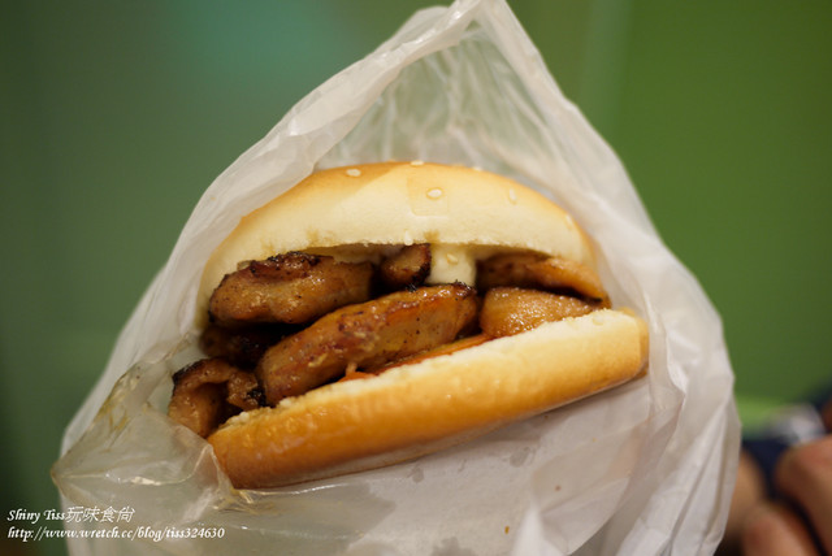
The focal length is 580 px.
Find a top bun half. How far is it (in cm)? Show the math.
Pixel: (399, 217)
Edges: (216, 248), (571, 217)
Span in the image = sqrt((571 - 216)**2 + (248 - 217)**2) = 356 px
Physical span ~ 8.7 cm
Distance from the camera = focal length * physical span / span in the image = 580 * 8.7 / 356 = 14.2 cm
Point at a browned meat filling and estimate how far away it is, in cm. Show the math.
Pixel: (359, 322)
Edges: (176, 377), (593, 272)
Span in the image = sqrt((593 - 176)**2 + (377 - 272)**2) = 430 px
Physical span ~ 10.7 cm
Distance from the camera = focal length * physical span / span in the image = 580 * 10.7 / 430 = 14.4 cm
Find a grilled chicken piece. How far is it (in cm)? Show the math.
Pixel: (365, 338)
Edges: (259, 377), (475, 296)
Span in the image = sqrt((475 - 259)**2 + (377 - 296)**2) = 231 px
Physical span ~ 5.4 cm
Distance from the camera = focal length * physical span / span in the image = 580 * 5.4 / 231 = 13.6 cm
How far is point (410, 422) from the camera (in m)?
0.122
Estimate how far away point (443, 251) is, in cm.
14.7
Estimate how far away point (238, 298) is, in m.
0.142
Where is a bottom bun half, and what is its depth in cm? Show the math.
Pixel: (430, 403)
Edges: (220, 461), (645, 341)
Span in the image = sqrt((645 - 220)**2 + (461 - 341)**2) = 442 px
Physical span ~ 9.6 cm
Distance from the camera = focal length * physical span / span in the image = 580 * 9.6 / 442 = 12.6 cm
